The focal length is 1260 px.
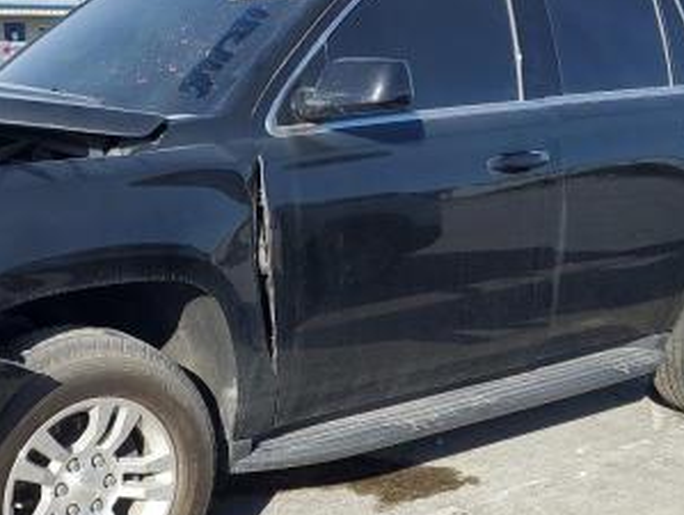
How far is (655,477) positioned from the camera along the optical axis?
503cm

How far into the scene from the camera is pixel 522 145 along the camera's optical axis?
455 cm

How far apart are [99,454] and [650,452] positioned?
270 cm

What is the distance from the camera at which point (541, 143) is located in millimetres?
4612

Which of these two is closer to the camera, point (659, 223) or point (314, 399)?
point (314, 399)

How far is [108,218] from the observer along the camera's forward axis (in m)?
3.42

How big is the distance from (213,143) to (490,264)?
120 centimetres

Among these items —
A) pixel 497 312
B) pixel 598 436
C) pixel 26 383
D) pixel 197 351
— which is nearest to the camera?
pixel 26 383

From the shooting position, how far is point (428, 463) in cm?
510

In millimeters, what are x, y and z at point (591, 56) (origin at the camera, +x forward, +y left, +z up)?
(4957, -939, 762)

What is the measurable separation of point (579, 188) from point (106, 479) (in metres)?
2.14

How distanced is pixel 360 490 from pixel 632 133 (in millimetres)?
1705

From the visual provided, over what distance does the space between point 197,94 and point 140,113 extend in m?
0.33

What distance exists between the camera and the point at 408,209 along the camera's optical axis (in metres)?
4.17

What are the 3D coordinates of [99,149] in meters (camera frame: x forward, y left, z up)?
(3.61, 0.70, 0.31)

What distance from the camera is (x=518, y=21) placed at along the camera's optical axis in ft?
15.5

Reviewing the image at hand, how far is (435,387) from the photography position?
14.8 ft

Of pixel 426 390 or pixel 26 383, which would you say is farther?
pixel 426 390

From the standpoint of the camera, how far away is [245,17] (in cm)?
430

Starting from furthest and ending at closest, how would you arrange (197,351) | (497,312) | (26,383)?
(497,312), (197,351), (26,383)

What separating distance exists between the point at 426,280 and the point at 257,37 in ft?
3.21

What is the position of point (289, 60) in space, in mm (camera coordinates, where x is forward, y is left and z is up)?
(4030, 169, 622)

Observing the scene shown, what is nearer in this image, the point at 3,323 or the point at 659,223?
the point at 3,323
